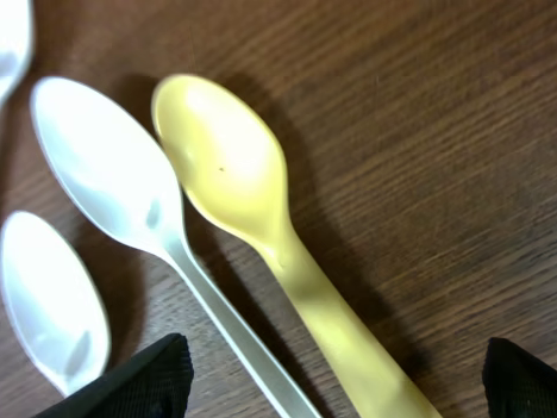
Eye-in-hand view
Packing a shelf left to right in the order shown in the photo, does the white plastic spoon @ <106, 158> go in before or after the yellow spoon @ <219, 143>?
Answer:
before
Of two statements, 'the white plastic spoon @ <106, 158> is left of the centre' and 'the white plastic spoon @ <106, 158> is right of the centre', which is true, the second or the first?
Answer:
the first
